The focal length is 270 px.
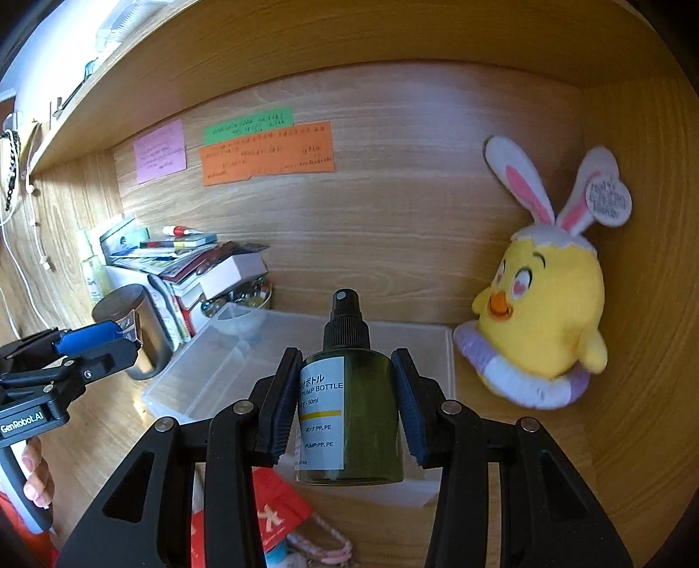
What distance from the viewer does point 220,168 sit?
13.08 inches

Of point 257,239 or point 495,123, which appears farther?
point 257,239

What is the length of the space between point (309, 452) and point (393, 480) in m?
0.031

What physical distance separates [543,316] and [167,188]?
0.541 meters

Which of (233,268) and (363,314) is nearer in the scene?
(233,268)

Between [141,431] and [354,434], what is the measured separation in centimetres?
30.5

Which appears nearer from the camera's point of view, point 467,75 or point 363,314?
point 467,75

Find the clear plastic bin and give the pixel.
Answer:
(227,363)

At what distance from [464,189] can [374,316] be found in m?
0.215

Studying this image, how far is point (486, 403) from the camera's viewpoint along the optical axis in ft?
0.801

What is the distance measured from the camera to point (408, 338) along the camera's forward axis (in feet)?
0.864

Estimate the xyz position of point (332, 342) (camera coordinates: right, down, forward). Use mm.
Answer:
(-5, 22, 114)

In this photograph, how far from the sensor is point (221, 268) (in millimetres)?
328

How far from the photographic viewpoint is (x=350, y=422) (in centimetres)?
8.1

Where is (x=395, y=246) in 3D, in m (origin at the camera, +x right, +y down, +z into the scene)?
(0.064, -0.056, 0.336)

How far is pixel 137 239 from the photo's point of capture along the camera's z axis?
39.8cm

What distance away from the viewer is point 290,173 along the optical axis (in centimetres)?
31.8

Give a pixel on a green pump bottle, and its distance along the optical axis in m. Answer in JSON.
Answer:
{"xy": [350, 411], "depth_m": 0.084}

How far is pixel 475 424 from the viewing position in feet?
0.218
